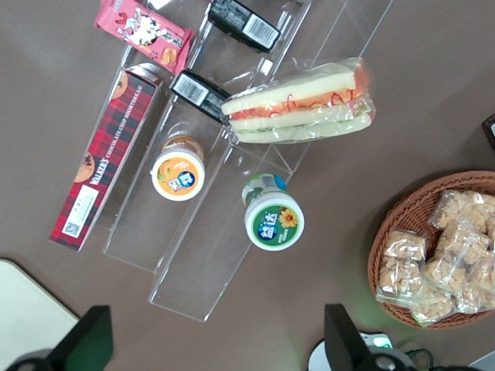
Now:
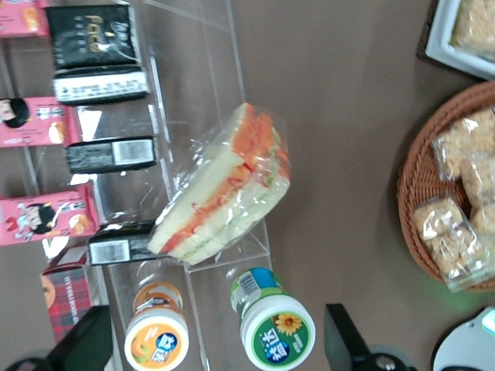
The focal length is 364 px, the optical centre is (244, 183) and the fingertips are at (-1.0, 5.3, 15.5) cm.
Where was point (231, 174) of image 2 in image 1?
[338, 91]
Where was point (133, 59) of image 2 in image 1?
out of view
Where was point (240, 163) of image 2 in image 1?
[350, 88]
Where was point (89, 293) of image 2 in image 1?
[146, 110]
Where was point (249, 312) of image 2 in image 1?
[269, 194]
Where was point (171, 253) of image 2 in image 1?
[234, 122]
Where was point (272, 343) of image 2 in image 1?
[268, 223]
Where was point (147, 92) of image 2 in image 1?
out of view
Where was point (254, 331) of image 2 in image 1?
[264, 207]
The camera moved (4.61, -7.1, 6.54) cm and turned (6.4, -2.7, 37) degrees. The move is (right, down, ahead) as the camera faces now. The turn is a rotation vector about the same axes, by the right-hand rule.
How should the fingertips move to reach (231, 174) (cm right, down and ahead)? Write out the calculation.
In image 1: (338, 91)
Lens distortion: small
With the camera's turn undone = (338, 91) rotated by (-6.4, 2.7, -37) degrees = (292, 88)
Parallax in y = 88 - 174 = -86 px
Pixels from centre = 88 - 183 = -95 px
Depth = (focal length × move down - pixels from centre × move ahead) / parallax = (364 × (-7.1) - (-95) × 6.54) / (-86) = (-2584.4 - (-621.3)) / (-86) = -1963.1 / (-86) = 22.8 cm
Right of the camera = (x - centre x) × depth / focal length = (231 - 244) × 22.8 / 364 = -0.8 cm
Down from the camera = (y - centre y) × depth / focal length = (174 - 183) × 22.8 / 364 = -0.6 cm
Offset = (right, down, depth) - fingertips = (-0.8, -0.6, 22.8) - (-1.0, 5.3, 15.5) = (0.2, -5.9, 7.3) cm
Would closing now pinch that exact spot? no
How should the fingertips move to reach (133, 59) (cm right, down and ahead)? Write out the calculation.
In image 1: out of view, so can't triangulate
Estimated depth ≈ 32.2 cm
Right of the camera ≈ -9.9 cm
Down from the camera ≈ -11.1 cm
Offset = (right, down, depth) - fingertips = (-9.9, -11.1, 32.2) - (-1.0, 5.3, 15.5) = (-8.9, -16.4, 16.7) cm
Would closing now pinch that exact spot? no
